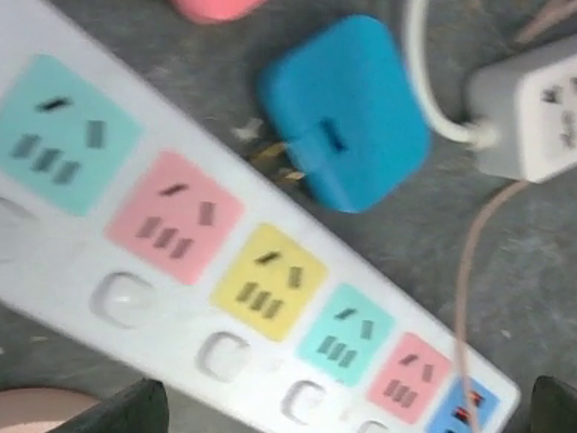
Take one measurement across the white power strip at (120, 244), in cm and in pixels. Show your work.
True size ≈ 7.7 cm
Opposite edges: (75, 337), (184, 116)
Apparent size = √((184 − 75)² + (337 − 116)²) = 246 px
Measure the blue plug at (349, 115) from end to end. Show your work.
True size ≈ 6.6 cm
Opposite edges: (310, 39), (389, 192)
Apparent size = √((389 − 310)² + (192 − 39)²) = 172 px
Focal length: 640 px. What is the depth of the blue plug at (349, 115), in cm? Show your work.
Depth = focal length × true size ÷ apparent size = 640 × 6.6 ÷ 172 = 24.6 cm
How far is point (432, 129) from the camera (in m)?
0.29
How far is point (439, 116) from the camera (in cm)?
27.6
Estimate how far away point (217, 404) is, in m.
0.23
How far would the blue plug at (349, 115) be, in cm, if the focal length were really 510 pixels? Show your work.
Depth = focal length × true size ÷ apparent size = 510 × 6.6 ÷ 172 = 19.6 cm
